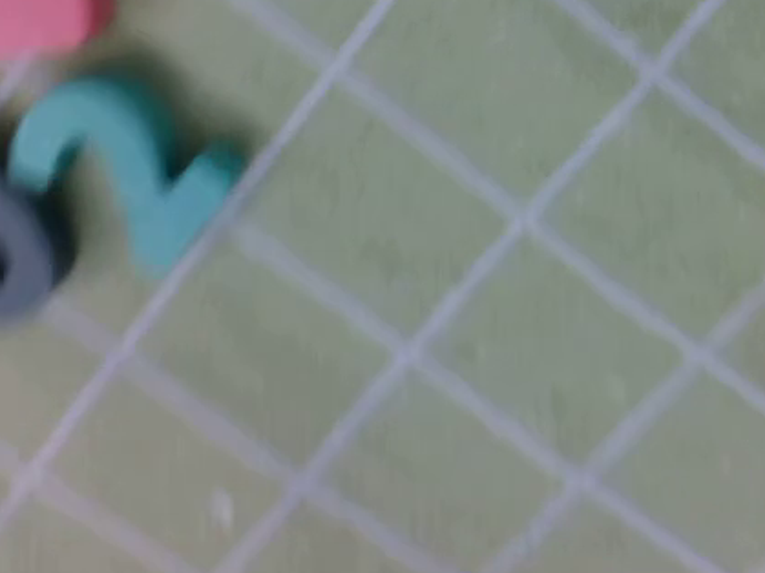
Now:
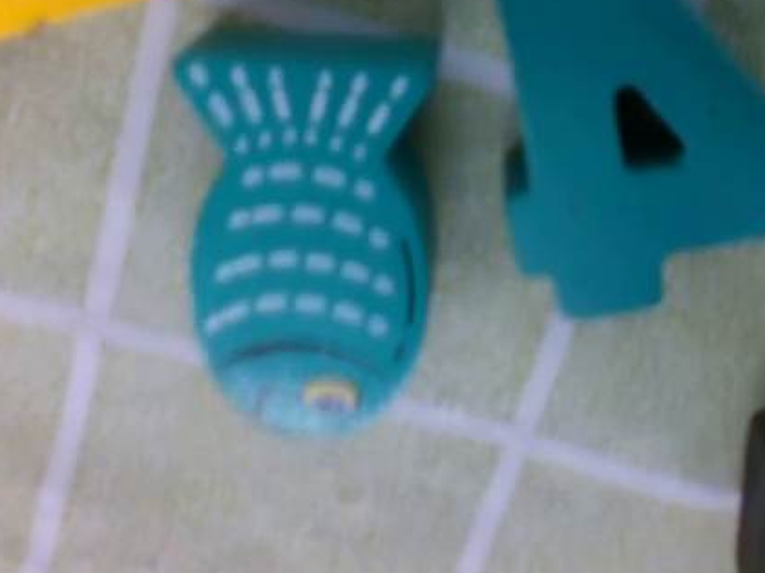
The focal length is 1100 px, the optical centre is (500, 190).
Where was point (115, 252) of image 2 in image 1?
out of view
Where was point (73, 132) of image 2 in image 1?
out of view
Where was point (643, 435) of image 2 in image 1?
out of view
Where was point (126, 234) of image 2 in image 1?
out of view
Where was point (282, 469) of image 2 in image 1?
out of view
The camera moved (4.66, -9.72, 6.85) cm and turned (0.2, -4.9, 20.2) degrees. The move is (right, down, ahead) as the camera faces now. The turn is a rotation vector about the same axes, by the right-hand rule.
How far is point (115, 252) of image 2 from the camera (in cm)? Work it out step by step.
Same point in image 1: out of view, so can't triangulate
Estimated depth ≈ 13.3 cm
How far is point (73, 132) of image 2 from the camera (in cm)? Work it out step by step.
Same point in image 1: out of view, so can't triangulate
Estimated depth ≈ 12.7 cm
